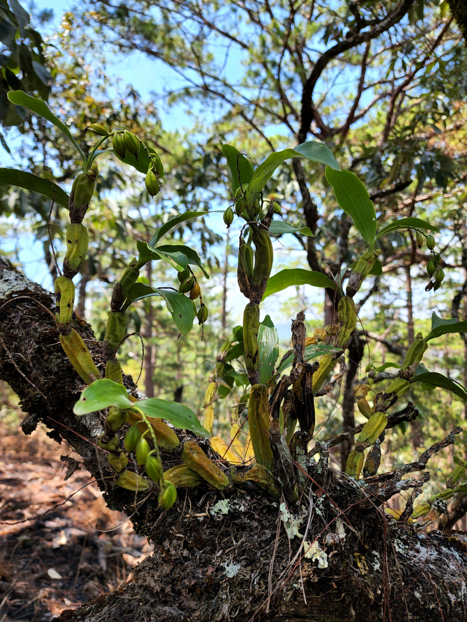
| farther from camera (the surface at (7,336) vs the surface at (287,515)) | surface at (7,336) |
| the surface at (45,346) depth estimate (m) | 0.472 |
| est. distance the broad green leaf at (281,157) to the surface at (7,336) (m) | 0.362 |
| the broad green leaf at (281,157) depth value (m) | 0.338 |
| the surface at (300,481) distance to camera (m) | 0.403 |
